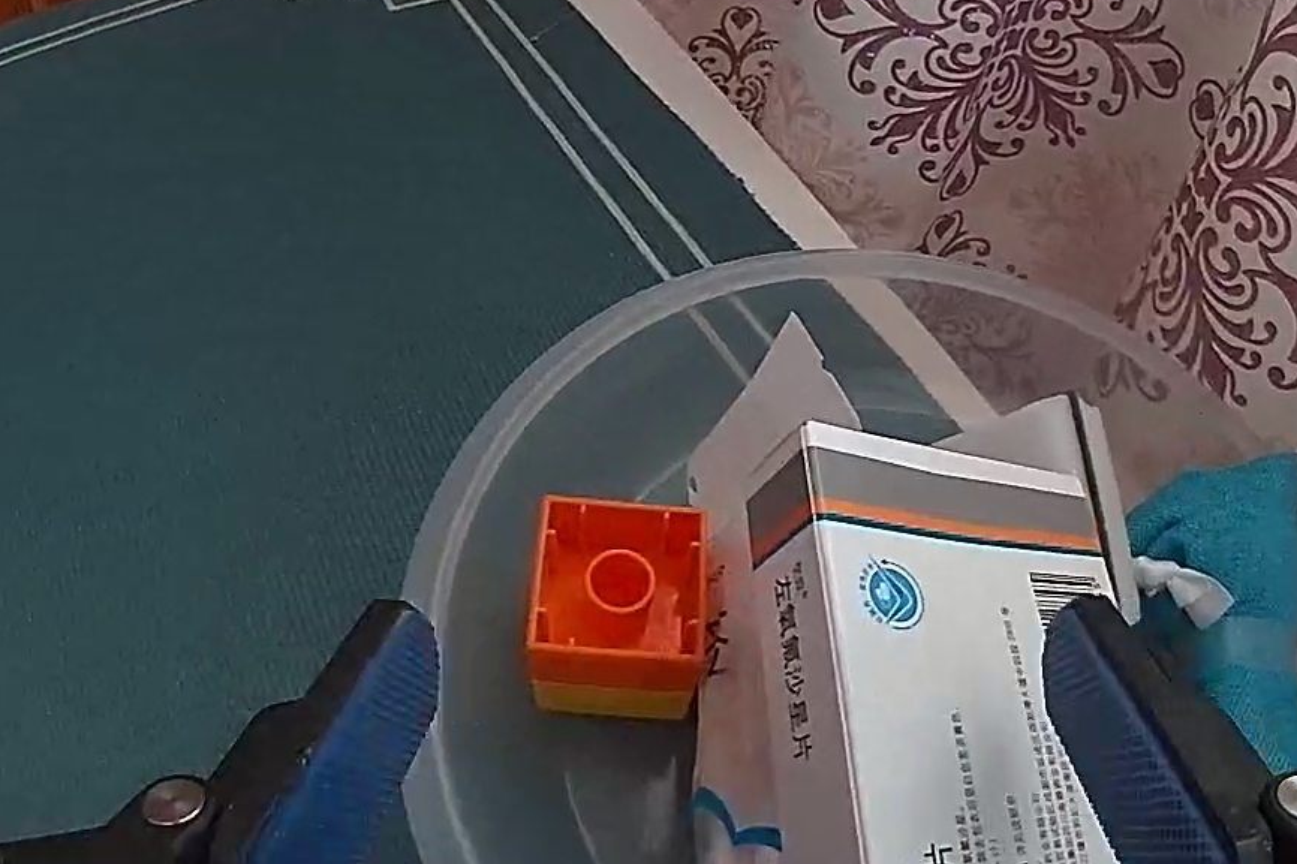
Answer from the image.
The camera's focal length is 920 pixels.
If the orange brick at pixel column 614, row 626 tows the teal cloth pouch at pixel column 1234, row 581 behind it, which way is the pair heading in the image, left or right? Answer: left
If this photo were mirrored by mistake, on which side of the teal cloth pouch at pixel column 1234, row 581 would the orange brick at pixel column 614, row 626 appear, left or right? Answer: right
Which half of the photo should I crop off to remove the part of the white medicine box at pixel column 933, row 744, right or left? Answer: right
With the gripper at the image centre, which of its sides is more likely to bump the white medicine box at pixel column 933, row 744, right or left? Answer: right
